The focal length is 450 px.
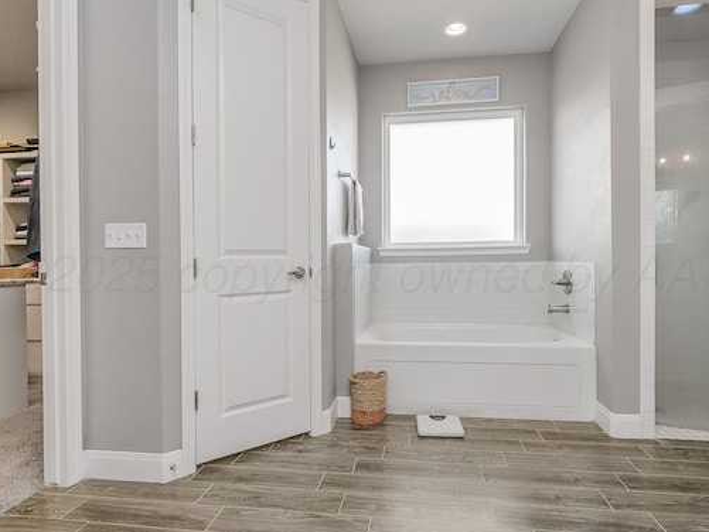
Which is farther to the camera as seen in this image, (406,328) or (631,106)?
(406,328)

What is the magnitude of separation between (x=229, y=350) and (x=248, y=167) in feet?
2.92

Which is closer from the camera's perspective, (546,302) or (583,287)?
(583,287)

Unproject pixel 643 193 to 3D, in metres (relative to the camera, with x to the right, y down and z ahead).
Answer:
(1.55, -0.39, 2.36)

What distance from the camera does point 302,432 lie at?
2.44 m

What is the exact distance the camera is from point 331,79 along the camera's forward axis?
2.76 meters

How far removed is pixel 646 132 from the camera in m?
2.37

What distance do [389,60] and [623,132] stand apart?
6.79 feet

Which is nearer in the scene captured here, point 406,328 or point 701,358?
point 701,358

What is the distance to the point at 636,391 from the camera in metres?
2.37

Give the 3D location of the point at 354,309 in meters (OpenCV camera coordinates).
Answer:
(0.00, 0.28, 2.84)

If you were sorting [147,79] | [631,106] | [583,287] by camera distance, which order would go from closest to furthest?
[147,79], [631,106], [583,287]

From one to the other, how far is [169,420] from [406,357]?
1429 millimetres

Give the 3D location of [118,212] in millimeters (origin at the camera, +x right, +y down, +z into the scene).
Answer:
(-1005, -224, 1969)

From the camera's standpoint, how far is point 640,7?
237cm

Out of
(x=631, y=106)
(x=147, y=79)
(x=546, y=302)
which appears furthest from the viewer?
(x=546, y=302)

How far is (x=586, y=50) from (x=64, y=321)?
3242mm

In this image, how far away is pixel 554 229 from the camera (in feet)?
11.7

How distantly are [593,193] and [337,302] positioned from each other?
1.69 metres

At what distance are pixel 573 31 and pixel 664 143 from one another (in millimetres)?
1138

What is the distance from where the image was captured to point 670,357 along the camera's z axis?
2504 mm

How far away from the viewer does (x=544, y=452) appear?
218 centimetres

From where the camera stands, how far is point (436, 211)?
3910 millimetres
